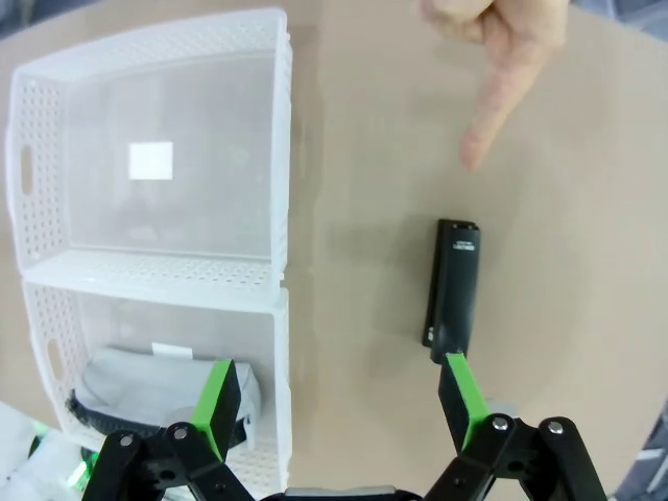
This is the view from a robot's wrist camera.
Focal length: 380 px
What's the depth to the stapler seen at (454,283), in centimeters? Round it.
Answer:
About 28 cm.
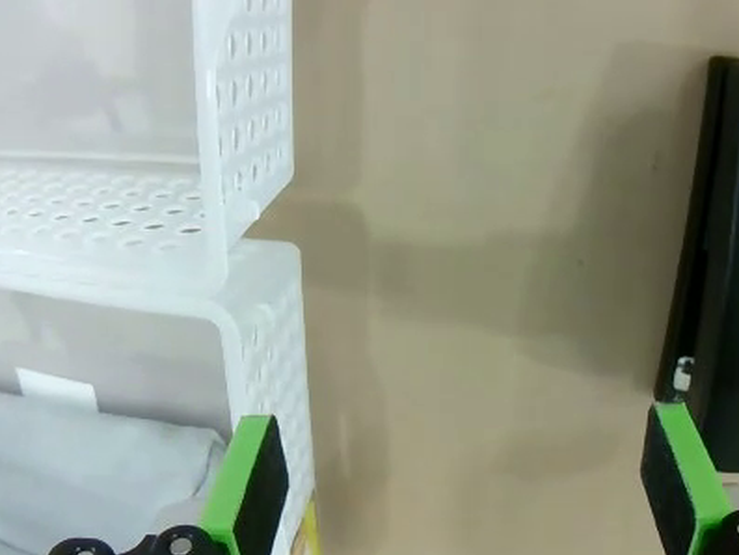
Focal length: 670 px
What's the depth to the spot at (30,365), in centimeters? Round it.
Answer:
About 30 cm.
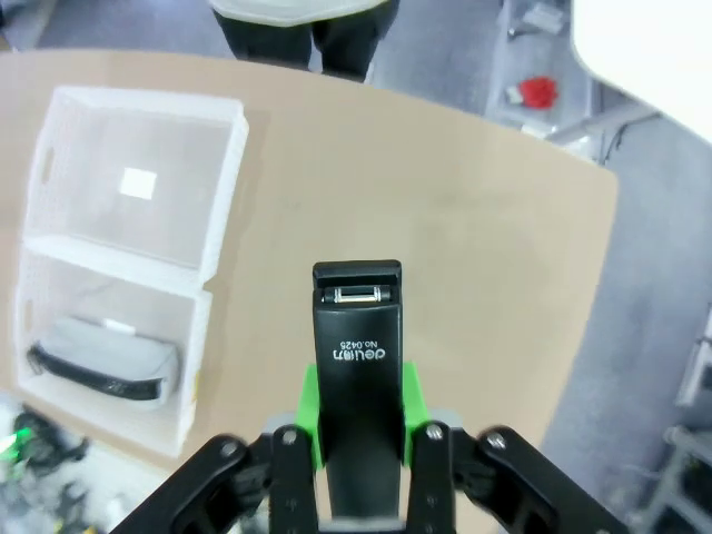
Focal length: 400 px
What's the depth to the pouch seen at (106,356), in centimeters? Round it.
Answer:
About 46 cm.
